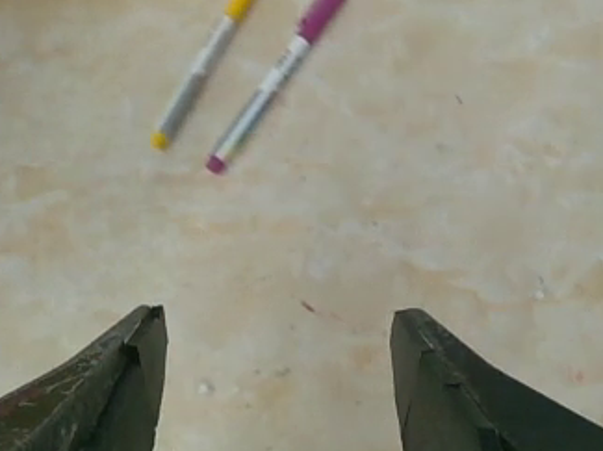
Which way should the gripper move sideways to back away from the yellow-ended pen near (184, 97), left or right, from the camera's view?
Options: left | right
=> right
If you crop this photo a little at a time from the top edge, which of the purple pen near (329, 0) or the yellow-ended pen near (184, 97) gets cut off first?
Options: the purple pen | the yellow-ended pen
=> the purple pen
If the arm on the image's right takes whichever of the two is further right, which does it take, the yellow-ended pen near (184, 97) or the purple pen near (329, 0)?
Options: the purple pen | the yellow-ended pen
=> the purple pen
